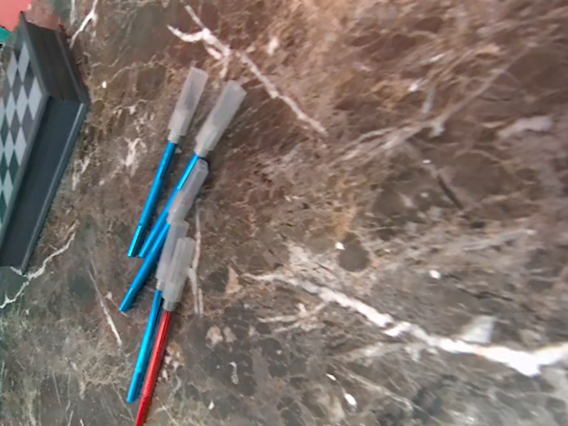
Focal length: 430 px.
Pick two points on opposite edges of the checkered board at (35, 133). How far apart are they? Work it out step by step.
Physical size ~ 25.3 cm
Opposite edges: (14, 266), (52, 30)
Apparent size = sqrt((52 - 14)**2 + (266 - 30)**2) = 239 px
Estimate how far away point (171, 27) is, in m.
0.31
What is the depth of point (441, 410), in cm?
16.8
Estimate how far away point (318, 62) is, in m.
0.21
